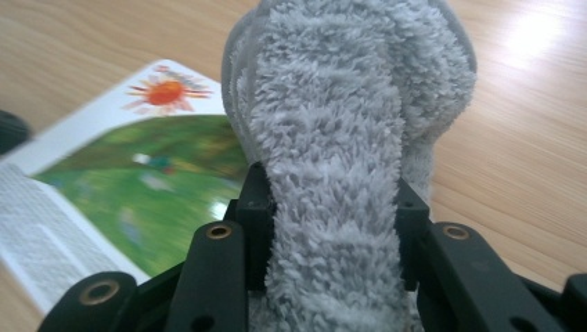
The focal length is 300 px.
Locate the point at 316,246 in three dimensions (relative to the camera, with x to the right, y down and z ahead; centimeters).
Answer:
(0.5, 1.9, 6.9)

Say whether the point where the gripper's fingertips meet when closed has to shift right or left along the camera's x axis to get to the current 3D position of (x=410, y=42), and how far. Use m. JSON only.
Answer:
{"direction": "right", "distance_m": 0.023}

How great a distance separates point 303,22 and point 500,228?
0.125 metres

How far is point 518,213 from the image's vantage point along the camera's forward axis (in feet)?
0.456

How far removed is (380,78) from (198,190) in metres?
0.091

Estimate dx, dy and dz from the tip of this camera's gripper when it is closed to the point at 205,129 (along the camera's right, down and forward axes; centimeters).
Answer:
(-5.4, -2.5, 4.4)

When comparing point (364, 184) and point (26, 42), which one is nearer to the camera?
point (364, 184)

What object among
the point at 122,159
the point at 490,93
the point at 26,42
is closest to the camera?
the point at 122,159

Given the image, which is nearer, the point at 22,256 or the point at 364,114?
the point at 364,114

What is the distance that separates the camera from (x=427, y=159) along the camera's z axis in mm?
109

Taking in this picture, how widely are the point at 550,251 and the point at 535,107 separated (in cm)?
9.5

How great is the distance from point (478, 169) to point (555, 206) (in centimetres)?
3.6

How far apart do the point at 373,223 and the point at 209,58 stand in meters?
0.184

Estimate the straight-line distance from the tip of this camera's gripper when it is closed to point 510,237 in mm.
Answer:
93

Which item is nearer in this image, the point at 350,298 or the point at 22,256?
the point at 350,298

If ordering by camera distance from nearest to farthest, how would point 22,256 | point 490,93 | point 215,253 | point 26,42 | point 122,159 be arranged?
point 215,253 → point 22,256 → point 122,159 → point 490,93 → point 26,42

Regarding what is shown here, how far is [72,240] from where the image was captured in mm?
120

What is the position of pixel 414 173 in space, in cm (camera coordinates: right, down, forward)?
(4.4, 0.3, 10.8)

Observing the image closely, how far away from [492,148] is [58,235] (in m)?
0.210

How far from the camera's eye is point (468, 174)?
0.152 meters

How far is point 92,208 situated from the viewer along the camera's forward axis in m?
0.129

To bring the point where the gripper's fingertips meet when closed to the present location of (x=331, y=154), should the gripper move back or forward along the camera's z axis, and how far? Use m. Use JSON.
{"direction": "back", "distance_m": 0.038}

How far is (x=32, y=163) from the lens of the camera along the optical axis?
0.145 metres

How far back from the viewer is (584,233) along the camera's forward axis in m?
0.133

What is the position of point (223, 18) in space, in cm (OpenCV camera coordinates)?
(-5.7, -12.0, 24.5)

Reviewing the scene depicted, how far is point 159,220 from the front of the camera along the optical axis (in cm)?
12.5

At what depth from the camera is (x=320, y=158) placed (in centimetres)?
7.5
